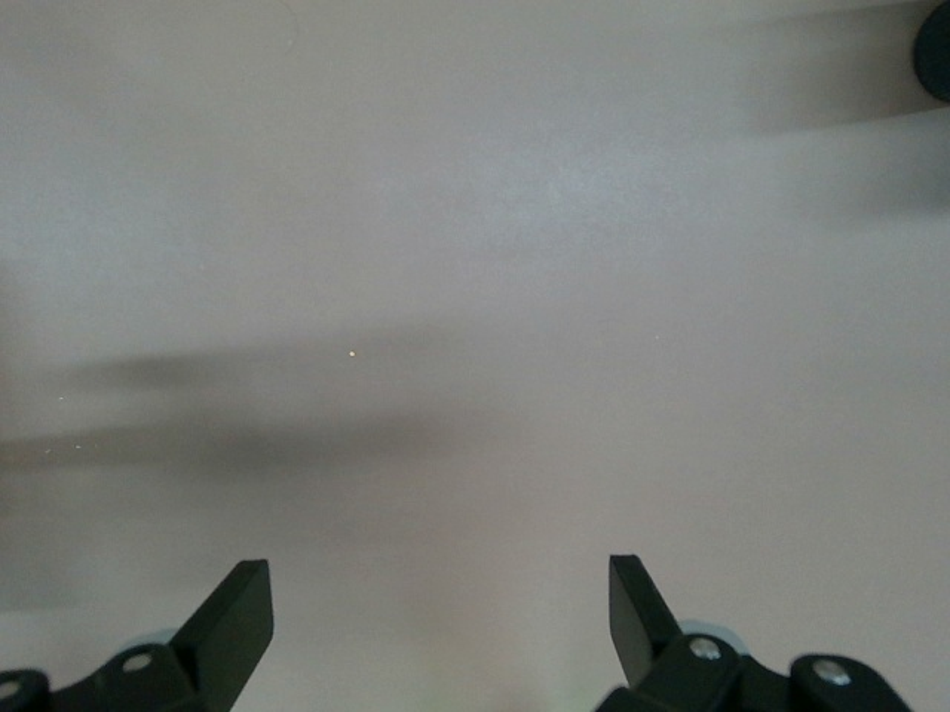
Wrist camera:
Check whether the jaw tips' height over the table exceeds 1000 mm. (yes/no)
no

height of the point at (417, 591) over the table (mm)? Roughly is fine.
approximately 0 mm

